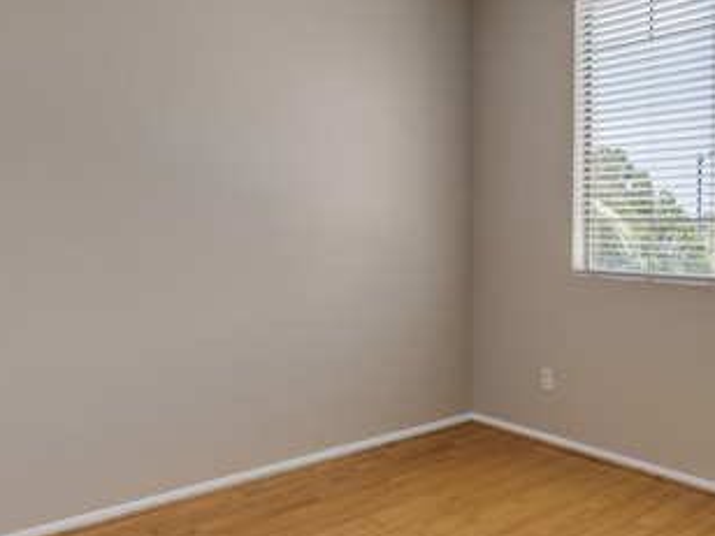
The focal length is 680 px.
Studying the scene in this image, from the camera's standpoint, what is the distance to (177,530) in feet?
9.09

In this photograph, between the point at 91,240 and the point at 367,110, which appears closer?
the point at 91,240

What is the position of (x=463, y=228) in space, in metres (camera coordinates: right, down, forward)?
(0.65, -0.24, 3.98)

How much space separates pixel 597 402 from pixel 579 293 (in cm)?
56

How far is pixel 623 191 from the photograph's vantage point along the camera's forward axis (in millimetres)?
3220

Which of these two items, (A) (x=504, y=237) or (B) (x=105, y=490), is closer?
(B) (x=105, y=490)

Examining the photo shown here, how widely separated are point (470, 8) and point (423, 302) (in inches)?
69.5

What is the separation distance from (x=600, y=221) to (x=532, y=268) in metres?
0.47

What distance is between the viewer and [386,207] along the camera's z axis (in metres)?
3.63

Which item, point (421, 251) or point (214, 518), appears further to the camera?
point (421, 251)

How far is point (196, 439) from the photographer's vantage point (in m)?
3.08

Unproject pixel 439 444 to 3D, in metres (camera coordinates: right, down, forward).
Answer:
(0.46, 0.94, 3.68)

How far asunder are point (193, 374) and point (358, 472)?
909 mm

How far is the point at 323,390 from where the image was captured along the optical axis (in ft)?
11.4

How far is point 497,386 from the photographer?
3.92 metres

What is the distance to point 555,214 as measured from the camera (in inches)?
138

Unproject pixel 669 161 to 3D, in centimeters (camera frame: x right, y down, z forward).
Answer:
(147, -50, 300)

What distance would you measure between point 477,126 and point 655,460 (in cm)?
206

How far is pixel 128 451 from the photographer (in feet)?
9.57

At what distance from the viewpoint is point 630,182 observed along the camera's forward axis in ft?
10.5

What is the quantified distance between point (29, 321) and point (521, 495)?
210 cm
